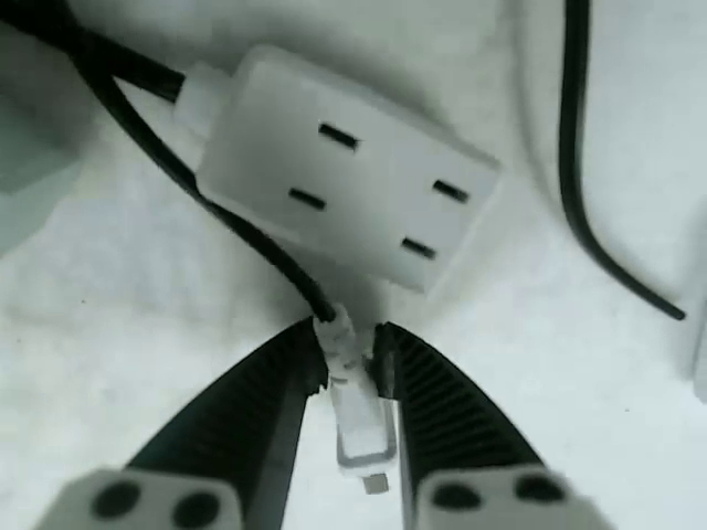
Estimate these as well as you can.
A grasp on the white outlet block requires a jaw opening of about 3.2 cm.
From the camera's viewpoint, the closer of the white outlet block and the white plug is the white outlet block.
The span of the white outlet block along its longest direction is 5.4 cm.
